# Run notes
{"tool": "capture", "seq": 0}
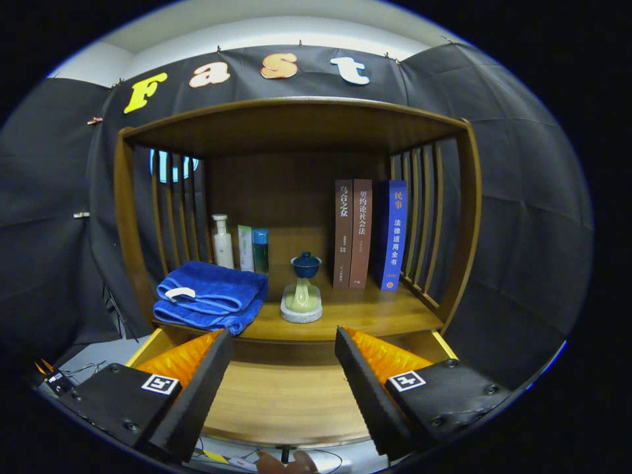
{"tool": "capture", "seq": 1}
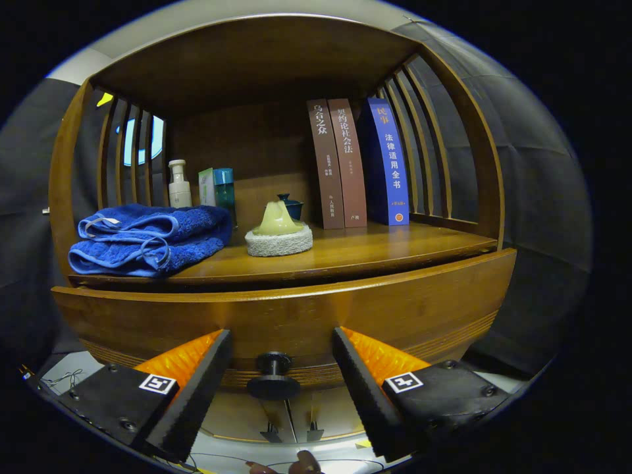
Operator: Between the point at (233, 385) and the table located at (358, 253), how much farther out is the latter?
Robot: 7.7 cm
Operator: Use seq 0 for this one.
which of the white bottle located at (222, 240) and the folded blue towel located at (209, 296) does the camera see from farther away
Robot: the white bottle
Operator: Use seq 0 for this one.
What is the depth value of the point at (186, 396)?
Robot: 4.8 cm
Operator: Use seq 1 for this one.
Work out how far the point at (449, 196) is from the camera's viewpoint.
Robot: 28.1 cm
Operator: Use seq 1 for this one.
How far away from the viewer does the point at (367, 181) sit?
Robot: 41.0 cm
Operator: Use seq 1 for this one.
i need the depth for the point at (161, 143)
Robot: 38.0 cm
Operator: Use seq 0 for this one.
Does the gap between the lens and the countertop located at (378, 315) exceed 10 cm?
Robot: yes
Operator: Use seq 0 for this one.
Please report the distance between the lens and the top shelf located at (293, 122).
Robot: 29.8 cm
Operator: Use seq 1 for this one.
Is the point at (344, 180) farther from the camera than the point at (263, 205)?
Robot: no
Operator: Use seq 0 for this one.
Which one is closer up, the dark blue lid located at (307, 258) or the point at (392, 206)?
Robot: the point at (392, 206)
